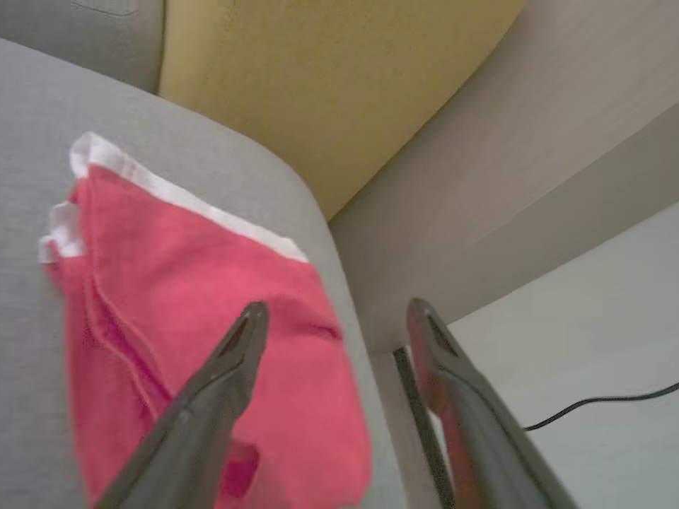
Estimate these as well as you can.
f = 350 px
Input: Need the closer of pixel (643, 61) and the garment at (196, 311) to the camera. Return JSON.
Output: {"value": "garment at (196, 311)"}
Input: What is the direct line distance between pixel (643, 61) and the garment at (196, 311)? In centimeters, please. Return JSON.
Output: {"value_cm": 44.1}
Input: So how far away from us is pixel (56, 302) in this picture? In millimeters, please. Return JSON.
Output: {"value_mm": 147}
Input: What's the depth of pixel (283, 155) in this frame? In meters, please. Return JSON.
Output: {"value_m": 0.458}
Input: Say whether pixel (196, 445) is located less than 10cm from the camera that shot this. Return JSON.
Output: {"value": true}
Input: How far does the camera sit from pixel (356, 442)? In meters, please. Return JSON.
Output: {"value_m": 0.201}
